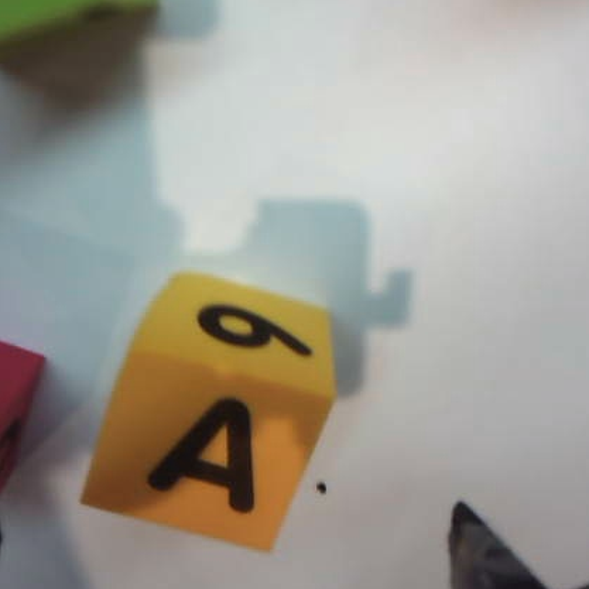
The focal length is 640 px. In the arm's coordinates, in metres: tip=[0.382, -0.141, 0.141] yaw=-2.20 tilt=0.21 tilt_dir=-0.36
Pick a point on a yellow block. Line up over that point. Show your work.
Yellow block: pixel (211, 415)
Where the gripper would land: (259, 350)
Offset right in the image ≈ -0.011 m
Offset up in the image ≈ -0.014 m
Image right, in the arm's axes = (cos(yaw), sin(yaw)) = (cos(-2.20), sin(-2.20)) = (-0.589, -0.808)
Image up, in the arm's axes = (-sin(yaw), cos(yaw)) = (0.808, -0.589)
Move = offset right * image right + offset up * image up = -0.011 * (-0.589, -0.808) + (-0.014) * (0.808, -0.589) = (-0.005, 0.017) m
New position = tip + move = (0.382, -0.141) + (-0.005, 0.017) = (0.377, -0.124) m
Length of the move = sqrt((-0.005)^2 + 0.017^2) = 0.018 m
Lined up to begin with (within 0.02 m)? 0.018 < 0.02, so yes
